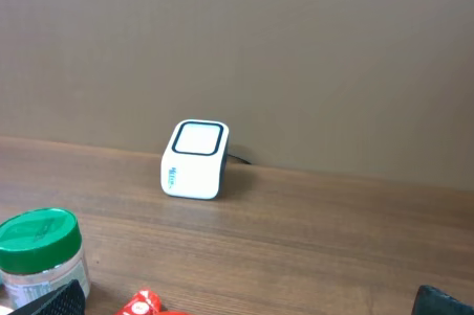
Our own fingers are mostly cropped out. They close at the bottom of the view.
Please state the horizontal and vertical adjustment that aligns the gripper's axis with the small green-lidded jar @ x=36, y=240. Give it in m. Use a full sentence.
To center the small green-lidded jar @ x=36, y=240 on the tool axis, the gripper moves 0.174 m left and 0.090 m down.
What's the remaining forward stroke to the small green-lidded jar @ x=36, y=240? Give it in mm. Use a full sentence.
Along the tool axis, the small green-lidded jar @ x=36, y=240 sits beyond the tool tip by 156 mm.
